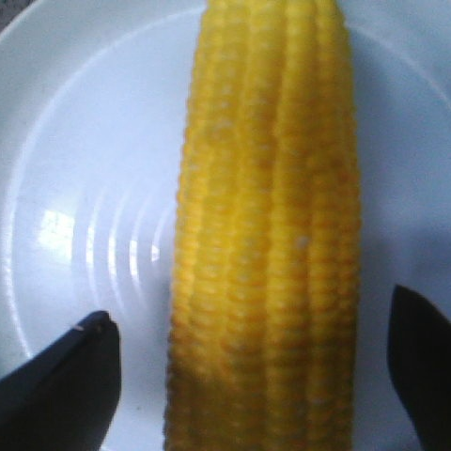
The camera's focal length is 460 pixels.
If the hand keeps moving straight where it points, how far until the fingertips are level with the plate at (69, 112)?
About 41 mm, forward only.
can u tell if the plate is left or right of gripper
That's left.
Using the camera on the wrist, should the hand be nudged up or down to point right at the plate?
I'd say up.
